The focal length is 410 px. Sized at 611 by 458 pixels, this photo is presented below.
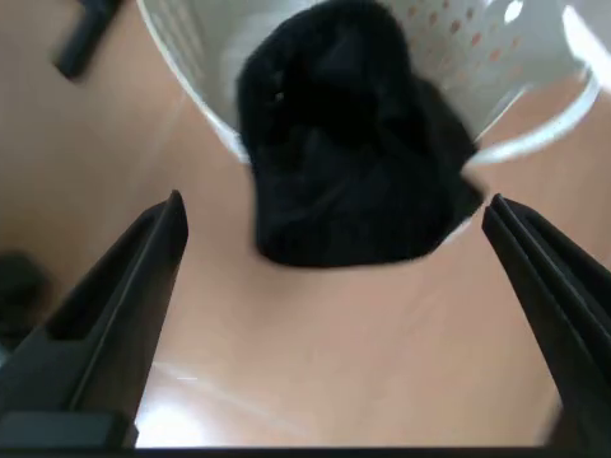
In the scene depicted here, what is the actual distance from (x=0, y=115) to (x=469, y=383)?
2.913 ft

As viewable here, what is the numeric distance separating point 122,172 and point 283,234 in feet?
1.429

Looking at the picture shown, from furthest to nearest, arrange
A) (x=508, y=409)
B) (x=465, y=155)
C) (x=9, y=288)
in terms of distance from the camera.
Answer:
1. (x=508, y=409)
2. (x=9, y=288)
3. (x=465, y=155)

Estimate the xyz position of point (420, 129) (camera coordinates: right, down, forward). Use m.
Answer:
(0.088, -0.076, 0.316)

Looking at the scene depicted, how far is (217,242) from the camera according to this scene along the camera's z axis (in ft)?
2.208

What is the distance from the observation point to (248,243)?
0.678 meters

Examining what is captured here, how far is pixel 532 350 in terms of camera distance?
735mm

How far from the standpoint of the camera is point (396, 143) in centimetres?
33.4

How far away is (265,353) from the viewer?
67.0 centimetres

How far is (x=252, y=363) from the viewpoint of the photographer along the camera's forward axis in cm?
66.6

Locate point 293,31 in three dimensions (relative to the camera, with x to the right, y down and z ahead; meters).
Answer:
(-0.009, -0.148, 0.310)

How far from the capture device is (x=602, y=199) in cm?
77.4

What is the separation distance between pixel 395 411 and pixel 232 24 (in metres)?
0.691

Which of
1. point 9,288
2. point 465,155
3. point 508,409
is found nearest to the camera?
point 465,155

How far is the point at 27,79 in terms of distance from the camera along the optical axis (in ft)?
2.155

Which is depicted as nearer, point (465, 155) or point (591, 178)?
point (465, 155)

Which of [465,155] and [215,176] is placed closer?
[465,155]

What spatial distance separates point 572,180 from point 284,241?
26.70 inches

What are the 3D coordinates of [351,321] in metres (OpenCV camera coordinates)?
(0.078, 0.155, 0.693)

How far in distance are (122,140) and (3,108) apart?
189 millimetres

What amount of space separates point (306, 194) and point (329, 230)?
0.035 metres

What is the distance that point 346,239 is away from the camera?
0.333 m

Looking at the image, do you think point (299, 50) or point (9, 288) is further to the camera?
point (9, 288)
